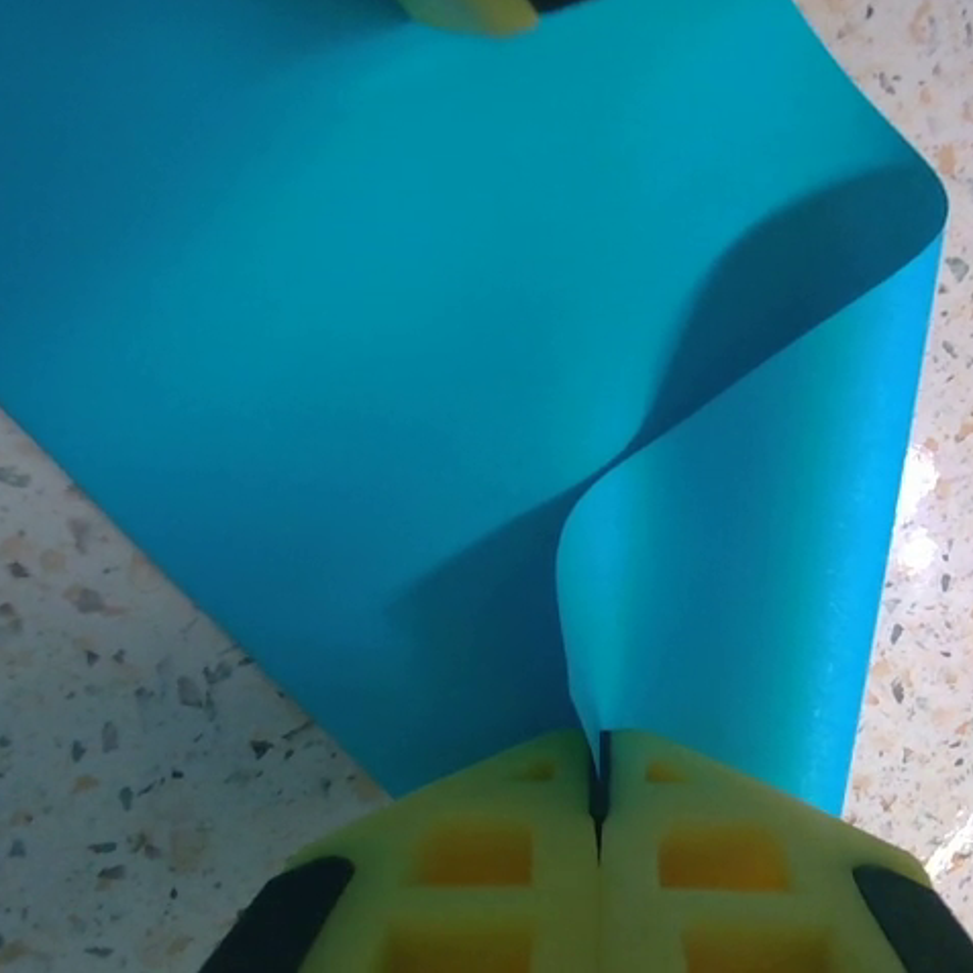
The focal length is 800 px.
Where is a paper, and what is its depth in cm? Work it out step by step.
Location: (347, 300)
Edges: (1, 403), (914, 403)
Apparent size = 914 - 1 = 913 px
Actual size ≈ 10.0 cm
Depth = focal length · actual size / apparent size = 800 · 10.0 / 913 = 8.8 cm
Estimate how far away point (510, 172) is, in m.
0.085
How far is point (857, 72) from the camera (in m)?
0.099
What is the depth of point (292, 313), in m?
0.081
